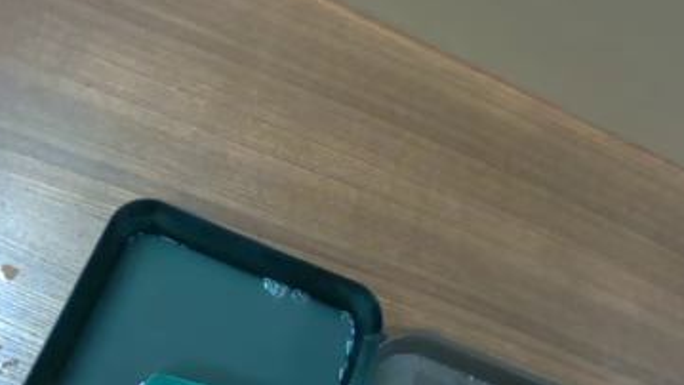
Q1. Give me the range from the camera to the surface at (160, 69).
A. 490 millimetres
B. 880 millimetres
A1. A

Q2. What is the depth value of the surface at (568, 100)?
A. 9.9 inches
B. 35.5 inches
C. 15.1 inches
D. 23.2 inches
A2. D

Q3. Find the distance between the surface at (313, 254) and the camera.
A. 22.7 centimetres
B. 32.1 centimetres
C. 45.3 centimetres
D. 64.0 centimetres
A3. C

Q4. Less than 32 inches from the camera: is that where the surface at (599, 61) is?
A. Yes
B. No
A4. A

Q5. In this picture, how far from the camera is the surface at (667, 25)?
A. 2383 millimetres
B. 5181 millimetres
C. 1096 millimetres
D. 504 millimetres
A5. D

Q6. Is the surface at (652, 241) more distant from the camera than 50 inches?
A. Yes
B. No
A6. B

